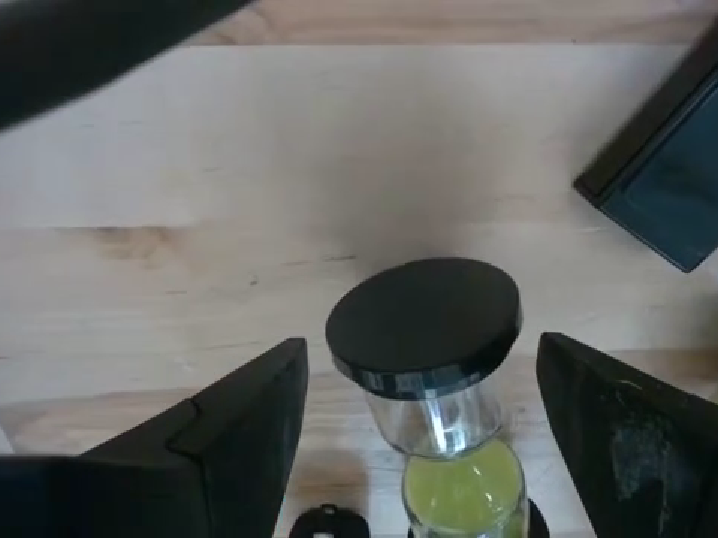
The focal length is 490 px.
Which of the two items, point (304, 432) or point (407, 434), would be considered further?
point (304, 432)

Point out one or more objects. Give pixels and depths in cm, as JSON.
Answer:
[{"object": "black-capped timer", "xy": [425, 372], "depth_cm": 9.3}]

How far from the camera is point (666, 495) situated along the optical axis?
6.4 centimetres

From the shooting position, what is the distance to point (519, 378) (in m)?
0.154

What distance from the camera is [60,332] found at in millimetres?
148

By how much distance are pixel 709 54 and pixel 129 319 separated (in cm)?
16.2

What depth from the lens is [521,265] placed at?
13.4 cm

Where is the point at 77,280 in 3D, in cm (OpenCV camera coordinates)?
(-7.9, 0.3, 13.9)

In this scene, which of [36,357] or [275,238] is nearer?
[275,238]

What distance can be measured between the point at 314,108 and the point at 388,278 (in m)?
0.046

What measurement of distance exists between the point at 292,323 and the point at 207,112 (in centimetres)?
6.2

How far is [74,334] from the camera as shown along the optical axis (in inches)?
5.82

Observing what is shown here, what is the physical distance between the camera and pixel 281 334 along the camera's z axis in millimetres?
147

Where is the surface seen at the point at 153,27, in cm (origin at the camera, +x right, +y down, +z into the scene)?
(-4.5, -5.3, 10.7)

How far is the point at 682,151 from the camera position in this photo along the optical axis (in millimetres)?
102

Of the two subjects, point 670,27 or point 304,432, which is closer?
point 670,27

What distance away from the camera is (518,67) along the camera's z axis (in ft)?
0.359

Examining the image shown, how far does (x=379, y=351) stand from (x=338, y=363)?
0.010 meters
